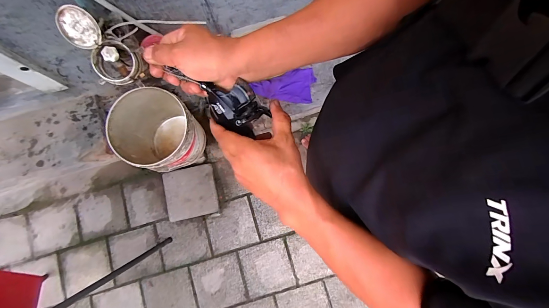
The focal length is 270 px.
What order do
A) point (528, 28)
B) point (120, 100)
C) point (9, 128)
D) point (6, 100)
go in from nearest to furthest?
point (528, 28) → point (120, 100) → point (6, 100) → point (9, 128)

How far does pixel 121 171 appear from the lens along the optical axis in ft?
4.404

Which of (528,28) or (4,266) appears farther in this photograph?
(4,266)

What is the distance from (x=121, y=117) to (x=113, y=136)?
0.080 metres

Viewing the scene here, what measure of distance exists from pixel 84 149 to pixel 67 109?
222 millimetres

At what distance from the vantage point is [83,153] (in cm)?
121.0

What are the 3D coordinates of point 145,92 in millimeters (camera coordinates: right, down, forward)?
(-495, -238, 1019)

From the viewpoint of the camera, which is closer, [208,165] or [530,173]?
[530,173]

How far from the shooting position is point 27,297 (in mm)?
817

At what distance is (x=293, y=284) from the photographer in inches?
50.38

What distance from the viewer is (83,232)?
1.310 meters

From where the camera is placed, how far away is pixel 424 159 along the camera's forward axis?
0.211m

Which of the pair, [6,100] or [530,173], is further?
[6,100]

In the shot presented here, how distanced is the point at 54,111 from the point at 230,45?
134.2 centimetres

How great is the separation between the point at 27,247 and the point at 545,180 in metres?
1.820

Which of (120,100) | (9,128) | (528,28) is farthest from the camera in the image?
(9,128)

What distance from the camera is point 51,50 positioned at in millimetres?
926

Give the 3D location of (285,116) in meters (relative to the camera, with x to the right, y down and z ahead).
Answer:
(0.016, -0.054, 0.378)

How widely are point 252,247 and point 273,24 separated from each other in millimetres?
1156

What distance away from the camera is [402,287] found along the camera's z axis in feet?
0.969

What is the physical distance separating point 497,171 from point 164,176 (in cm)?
133.7

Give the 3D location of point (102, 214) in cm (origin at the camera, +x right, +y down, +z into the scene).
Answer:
(-85.7, 30.1, 132.0)

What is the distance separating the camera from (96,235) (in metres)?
1.314
